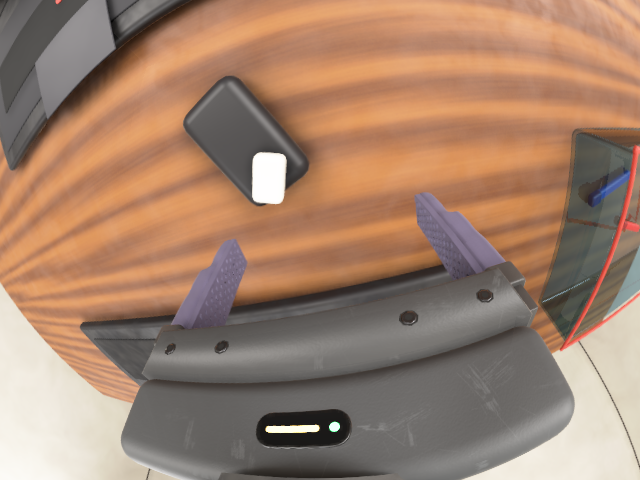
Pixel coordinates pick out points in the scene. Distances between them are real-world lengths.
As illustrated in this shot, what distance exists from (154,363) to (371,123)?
207 millimetres

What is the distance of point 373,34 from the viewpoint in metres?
0.15

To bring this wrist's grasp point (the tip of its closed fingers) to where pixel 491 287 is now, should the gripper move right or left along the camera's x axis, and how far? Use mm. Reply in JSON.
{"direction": "right", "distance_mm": 41}

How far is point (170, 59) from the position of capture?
0.507ft

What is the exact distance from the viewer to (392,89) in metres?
0.17

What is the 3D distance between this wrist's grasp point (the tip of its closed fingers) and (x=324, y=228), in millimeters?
88

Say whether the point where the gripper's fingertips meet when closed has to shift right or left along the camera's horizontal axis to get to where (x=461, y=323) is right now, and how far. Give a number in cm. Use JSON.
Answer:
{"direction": "right", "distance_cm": 2.9}

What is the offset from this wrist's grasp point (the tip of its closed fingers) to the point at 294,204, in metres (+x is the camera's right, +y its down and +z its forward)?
(-0.026, -0.026, 0.076)

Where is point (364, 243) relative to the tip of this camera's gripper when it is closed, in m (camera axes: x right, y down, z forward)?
(0.040, 0.009, 0.097)

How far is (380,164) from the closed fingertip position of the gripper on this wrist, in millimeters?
94

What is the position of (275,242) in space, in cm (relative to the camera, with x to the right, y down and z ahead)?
(-4.4, 0.2, 24.9)

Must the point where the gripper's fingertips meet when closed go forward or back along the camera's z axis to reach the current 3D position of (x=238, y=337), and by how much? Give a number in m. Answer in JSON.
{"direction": "back", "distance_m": 0.087}

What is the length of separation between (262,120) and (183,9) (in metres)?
0.14

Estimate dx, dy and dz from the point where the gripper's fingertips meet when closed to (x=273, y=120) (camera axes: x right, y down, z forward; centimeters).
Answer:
(-3.8, -8.3, 2.2)

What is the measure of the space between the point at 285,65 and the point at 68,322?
68.5 cm

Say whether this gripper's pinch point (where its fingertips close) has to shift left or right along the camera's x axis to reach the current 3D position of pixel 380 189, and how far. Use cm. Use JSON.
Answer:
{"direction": "right", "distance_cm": 5.0}

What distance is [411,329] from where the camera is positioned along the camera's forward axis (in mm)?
54

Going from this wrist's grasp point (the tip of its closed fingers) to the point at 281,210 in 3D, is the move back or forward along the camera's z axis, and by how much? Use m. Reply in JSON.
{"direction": "forward", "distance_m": 0.079}

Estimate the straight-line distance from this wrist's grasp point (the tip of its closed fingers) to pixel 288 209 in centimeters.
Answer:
8.7

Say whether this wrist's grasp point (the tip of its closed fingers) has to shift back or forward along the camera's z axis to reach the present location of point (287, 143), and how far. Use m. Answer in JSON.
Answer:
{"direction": "forward", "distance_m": 0.028}
